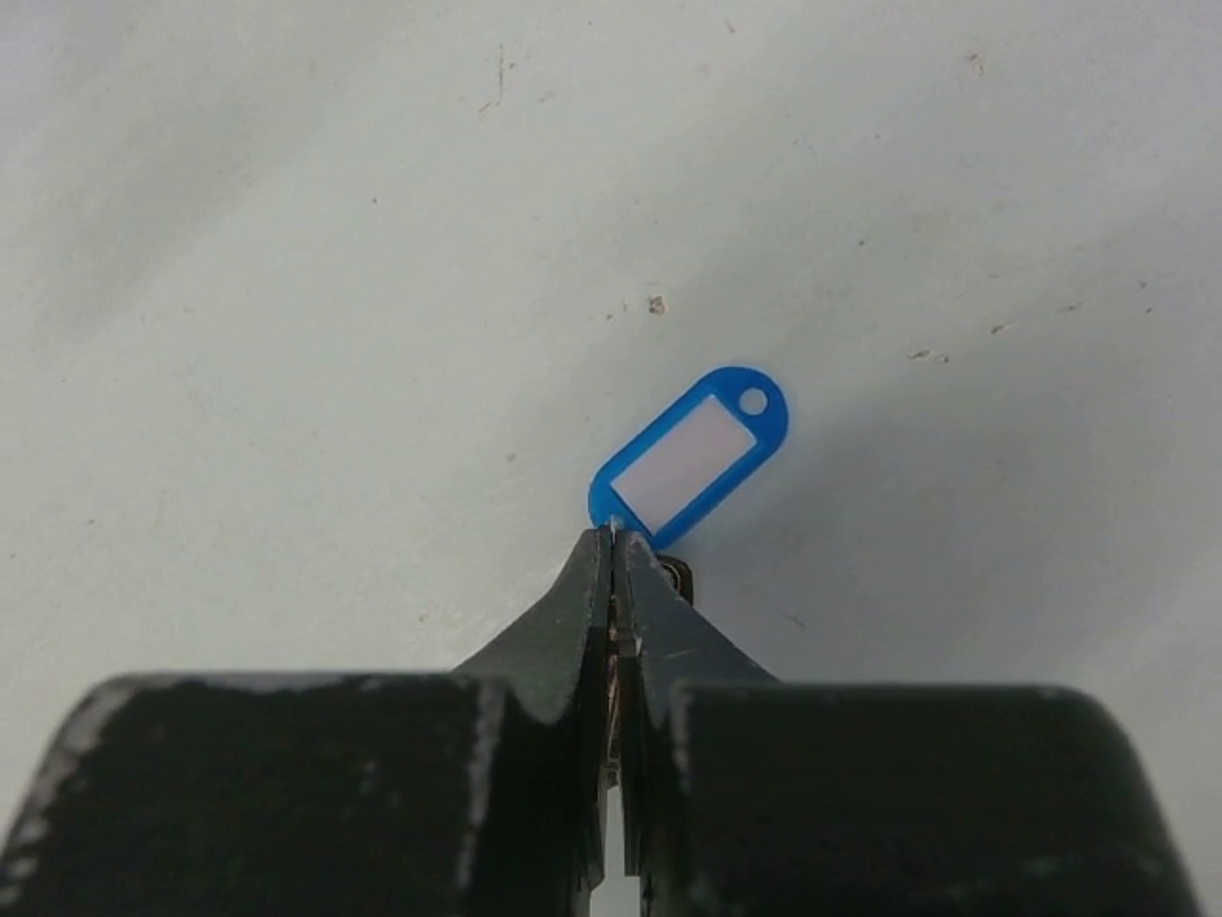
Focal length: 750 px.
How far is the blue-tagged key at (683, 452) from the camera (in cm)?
16.0
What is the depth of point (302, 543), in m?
0.172
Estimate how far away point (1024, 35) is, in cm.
15.9
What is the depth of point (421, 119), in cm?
17.9
